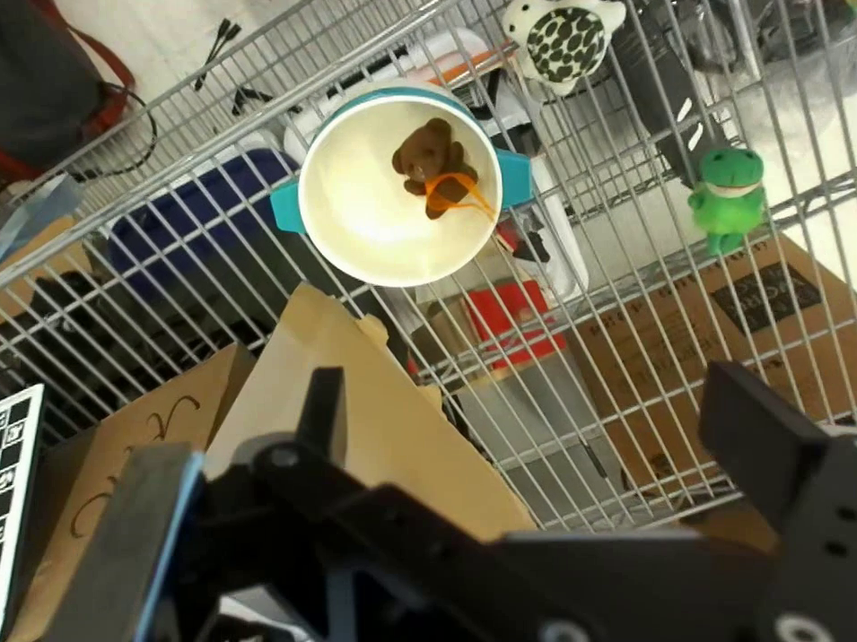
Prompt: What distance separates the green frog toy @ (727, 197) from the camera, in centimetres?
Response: 42.9 centimetres

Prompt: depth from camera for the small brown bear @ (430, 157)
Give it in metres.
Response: 0.415 metres

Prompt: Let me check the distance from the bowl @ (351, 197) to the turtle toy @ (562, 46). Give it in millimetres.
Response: 158 millimetres

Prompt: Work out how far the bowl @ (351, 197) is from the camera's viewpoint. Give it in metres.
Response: 0.436 metres

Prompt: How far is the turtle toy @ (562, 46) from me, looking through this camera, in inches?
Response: 15.1 inches

